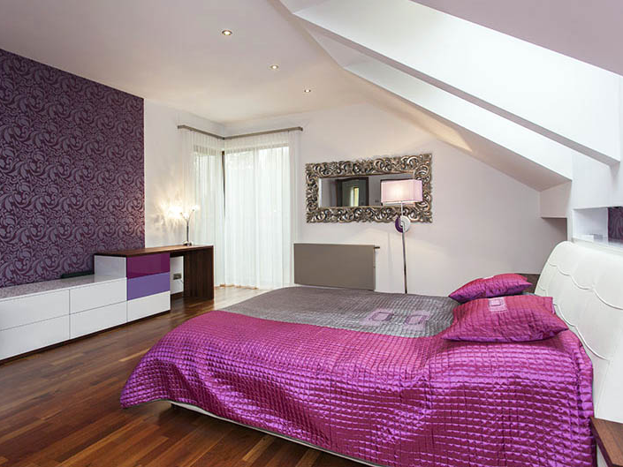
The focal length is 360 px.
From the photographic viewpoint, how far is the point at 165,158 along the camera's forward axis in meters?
5.01

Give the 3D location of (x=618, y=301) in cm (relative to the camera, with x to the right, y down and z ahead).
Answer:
(107, 24, 134)

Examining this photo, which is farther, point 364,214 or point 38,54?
point 364,214

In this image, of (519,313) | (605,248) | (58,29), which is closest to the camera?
(519,313)

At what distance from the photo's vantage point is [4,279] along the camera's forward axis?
127 inches

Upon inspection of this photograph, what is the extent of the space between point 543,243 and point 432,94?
2.51 meters

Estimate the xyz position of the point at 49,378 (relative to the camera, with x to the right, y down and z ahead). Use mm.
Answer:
(-1914, 1056, 2515)

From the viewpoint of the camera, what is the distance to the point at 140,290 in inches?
157

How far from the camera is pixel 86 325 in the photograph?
11.1ft

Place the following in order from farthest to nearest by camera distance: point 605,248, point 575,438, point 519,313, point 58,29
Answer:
point 58,29 > point 605,248 > point 519,313 > point 575,438

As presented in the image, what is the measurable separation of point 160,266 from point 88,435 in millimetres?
2613

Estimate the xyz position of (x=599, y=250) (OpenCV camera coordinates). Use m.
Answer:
(1.49, 0.09, 1.98)

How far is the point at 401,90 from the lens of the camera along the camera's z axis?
300 cm

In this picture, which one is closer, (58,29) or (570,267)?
(570,267)

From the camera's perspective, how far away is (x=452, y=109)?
2846 mm

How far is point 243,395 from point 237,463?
11.3 inches

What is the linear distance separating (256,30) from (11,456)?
324cm

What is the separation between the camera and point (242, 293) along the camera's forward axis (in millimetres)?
5521

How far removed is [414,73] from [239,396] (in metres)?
2.00

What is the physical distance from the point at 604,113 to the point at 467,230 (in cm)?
296

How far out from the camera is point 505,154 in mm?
3095

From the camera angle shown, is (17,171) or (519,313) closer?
(519,313)

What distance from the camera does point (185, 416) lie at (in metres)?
2.05
